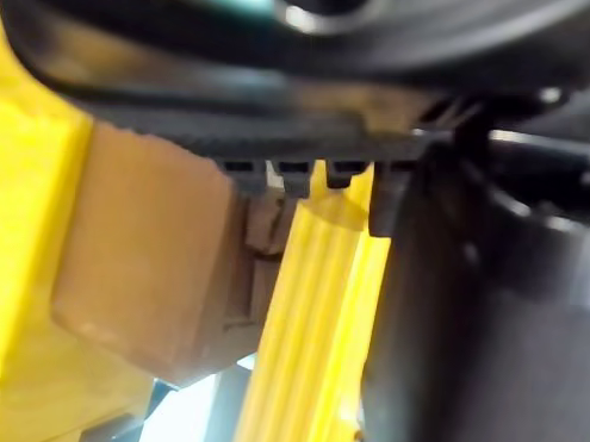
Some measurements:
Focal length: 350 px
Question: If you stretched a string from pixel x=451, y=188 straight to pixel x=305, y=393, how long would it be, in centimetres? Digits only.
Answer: 19.9

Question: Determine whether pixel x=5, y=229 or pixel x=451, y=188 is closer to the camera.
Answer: pixel x=451, y=188

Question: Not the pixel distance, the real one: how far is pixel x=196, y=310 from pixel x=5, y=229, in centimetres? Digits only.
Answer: 30.8

